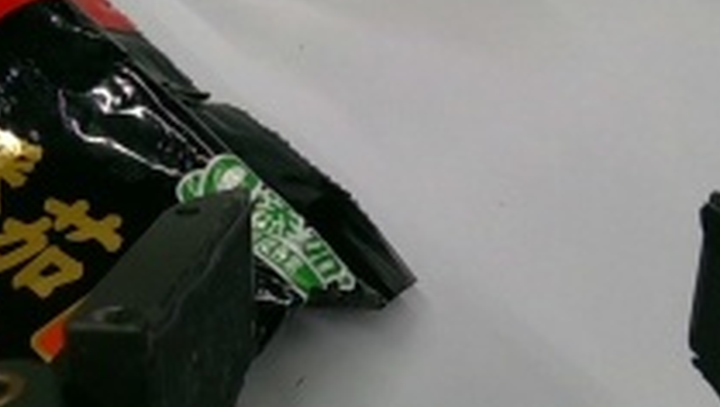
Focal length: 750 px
What's the depth to pixel (256, 81) in mm? Roughly is fine. Digits only.
=> 230
Of pixel (15, 277) and pixel (701, 5), which one is farther from the camera?
=> pixel (701, 5)
For pixel (608, 136) and pixel (291, 284), whose distance to the camera is larger?
=> pixel (608, 136)
